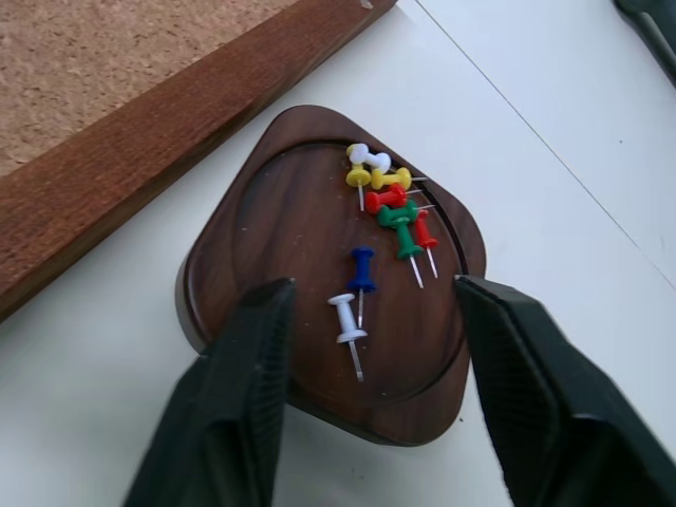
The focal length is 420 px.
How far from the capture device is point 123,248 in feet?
0.362

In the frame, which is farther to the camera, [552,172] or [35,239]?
[552,172]

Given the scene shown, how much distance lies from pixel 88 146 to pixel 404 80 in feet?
0.485

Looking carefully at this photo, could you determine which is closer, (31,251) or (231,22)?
(31,251)

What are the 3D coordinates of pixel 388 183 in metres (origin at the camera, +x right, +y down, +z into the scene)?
(0.021, -0.027, 0.159)

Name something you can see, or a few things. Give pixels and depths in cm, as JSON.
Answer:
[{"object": "blue pushpin", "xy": [361, 267], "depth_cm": 14.0}, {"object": "wooden tray", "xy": [265, 226], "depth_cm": 12.9}]

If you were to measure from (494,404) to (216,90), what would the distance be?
0.373 ft

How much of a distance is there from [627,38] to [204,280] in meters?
0.510

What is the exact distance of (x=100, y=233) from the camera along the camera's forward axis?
10.3 centimetres

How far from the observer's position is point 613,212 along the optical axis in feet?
0.877

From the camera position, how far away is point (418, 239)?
160 mm

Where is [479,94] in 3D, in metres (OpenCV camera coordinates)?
(0.083, -0.091, 0.234)

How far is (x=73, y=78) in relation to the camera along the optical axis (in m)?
0.109

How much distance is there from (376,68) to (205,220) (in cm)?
11.5

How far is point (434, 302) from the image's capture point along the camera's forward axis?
0.156m

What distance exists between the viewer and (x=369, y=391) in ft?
0.415

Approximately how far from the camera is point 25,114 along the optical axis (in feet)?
0.325
